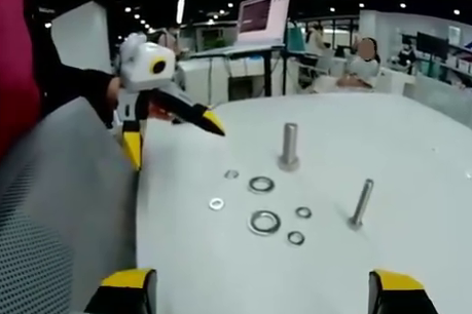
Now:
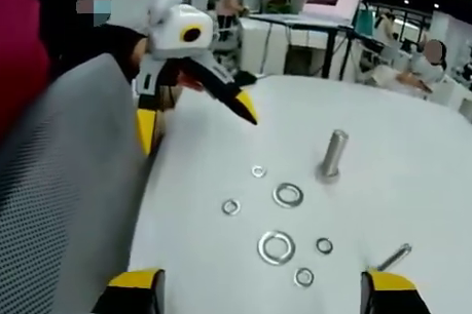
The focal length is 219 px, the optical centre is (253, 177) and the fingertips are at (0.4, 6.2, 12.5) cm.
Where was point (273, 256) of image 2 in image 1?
[263, 229]
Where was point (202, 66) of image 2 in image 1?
[169, 94]
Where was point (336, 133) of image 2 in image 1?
[288, 126]
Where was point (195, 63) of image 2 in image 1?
[163, 92]
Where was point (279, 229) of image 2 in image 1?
[261, 209]
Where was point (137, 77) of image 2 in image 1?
[117, 108]
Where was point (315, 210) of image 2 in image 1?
[287, 190]
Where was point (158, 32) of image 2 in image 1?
[131, 67]
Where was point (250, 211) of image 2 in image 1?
[233, 204]
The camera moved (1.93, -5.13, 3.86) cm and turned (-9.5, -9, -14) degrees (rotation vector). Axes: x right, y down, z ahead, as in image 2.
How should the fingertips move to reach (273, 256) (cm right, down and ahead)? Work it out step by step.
Same point in image 1: (263, 229)
Lens distortion: small
Corrected for the turn = (263, 229) rotated by (9.5, 9, 14) degrees = (289, 198)
Shift in y = 198 - 256 = -58 px
Pixels from centre = 198 - 177 = 21 px
Depth = (focal length * move down - pixels from centre * move ahead) / shift = (219 * (-5.13) - 21 * 3.86) / (-58) = (-1123.47 - 81.06) / (-58) = -1204.53 / (-58) = 20.8 cm
Right of the camera ~ 2.0 cm
Down from the camera ~ 7.9 cm
From the fingertips = (right, down, depth) - fingertips = (2.0, 7.9, 20.8) - (0.4, 6.2, 12.5) = (1.6, 1.7, 8.3) cm
If I closed now, would that point be between the fingertips? no
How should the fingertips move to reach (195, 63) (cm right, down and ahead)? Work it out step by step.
Same point in image 1: (163, 92)
Lens distortion: too large to triangulate
Depth by eye ~ 24.2 cm
Right of the camera ~ -7.2 cm
Down from the camera ~ -14.5 cm
From the fingertips = (right, down, depth) - fingertips = (-7.2, -14.5, 24.2) - (0.4, 6.2, 12.5) = (-7.6, -20.7, 11.7) cm
If I closed now, would that point be between the fingertips? no
